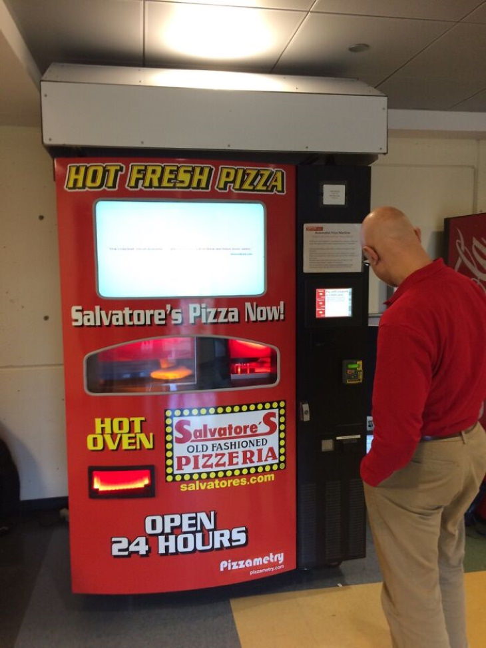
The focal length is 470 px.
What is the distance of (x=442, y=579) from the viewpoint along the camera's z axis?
5.34 feet

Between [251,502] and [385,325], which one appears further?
[251,502]

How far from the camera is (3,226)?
275 cm

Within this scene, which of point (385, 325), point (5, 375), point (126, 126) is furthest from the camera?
point (5, 375)

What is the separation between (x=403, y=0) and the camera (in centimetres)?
173

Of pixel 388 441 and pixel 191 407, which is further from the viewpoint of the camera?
pixel 191 407

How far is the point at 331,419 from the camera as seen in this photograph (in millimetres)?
2129

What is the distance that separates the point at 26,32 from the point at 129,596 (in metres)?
2.48

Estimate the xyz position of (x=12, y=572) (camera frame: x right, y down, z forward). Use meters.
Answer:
(-1.15, 1.24, 2.35)

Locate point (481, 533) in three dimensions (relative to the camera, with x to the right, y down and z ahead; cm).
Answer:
(136, 120, 270)

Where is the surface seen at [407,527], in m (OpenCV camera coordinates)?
(0.52, 0.64, 1.49)

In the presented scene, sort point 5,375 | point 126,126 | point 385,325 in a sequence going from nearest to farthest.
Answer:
point 385,325, point 126,126, point 5,375

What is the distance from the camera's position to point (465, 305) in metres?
1.42

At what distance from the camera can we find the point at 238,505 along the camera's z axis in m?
2.04

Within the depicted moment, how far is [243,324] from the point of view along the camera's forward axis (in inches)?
77.5

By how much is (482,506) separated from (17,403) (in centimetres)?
284

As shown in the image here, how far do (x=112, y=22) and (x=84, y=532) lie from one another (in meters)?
2.05

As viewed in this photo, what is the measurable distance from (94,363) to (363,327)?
3.86ft

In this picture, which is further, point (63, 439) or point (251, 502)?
point (63, 439)

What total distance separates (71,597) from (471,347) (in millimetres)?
2035

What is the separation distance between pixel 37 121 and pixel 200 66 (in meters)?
1.02

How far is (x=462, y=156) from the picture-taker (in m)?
3.28

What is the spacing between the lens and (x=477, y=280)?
3033 millimetres
